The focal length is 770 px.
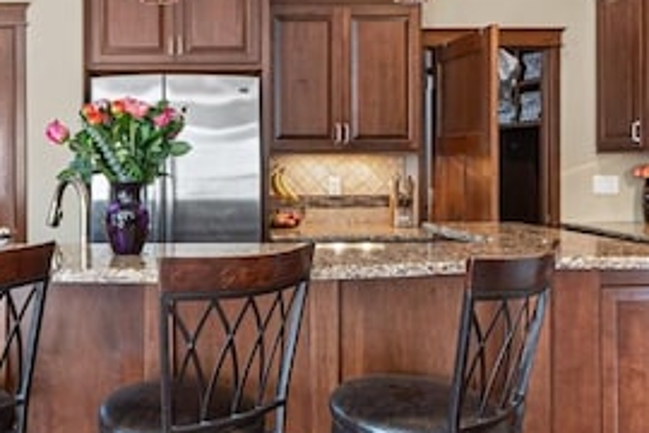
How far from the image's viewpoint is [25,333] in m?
2.02

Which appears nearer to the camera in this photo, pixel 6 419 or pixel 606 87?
pixel 6 419

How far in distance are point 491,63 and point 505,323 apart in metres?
2.37

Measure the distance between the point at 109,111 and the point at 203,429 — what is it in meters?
1.00

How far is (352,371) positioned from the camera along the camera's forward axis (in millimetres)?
2234

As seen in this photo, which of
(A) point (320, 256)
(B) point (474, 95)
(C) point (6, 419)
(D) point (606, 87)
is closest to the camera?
(C) point (6, 419)

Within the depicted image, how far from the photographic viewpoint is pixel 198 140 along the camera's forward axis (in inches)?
159

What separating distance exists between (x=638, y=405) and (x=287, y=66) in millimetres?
2937

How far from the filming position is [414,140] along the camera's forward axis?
16.0 feet

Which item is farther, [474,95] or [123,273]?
[474,95]

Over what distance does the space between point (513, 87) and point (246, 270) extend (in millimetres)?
4376

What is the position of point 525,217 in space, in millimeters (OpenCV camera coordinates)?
(1312, -2, 5696)

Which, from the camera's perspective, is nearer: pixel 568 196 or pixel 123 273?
pixel 123 273

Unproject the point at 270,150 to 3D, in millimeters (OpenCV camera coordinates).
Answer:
(-337, -392, 4567)

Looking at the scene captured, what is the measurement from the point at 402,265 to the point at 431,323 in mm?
316

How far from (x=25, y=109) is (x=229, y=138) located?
112 centimetres

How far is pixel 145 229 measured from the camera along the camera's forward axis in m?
2.26

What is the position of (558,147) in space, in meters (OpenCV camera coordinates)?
(1.45, -0.45, 5.38)

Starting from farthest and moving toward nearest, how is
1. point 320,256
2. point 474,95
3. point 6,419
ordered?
point 474,95, point 320,256, point 6,419

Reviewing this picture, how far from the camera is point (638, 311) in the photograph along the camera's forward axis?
7.58 ft

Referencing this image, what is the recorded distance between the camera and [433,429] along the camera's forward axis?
5.98ft

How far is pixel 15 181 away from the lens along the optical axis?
13.0ft

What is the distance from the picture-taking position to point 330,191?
16.7 ft
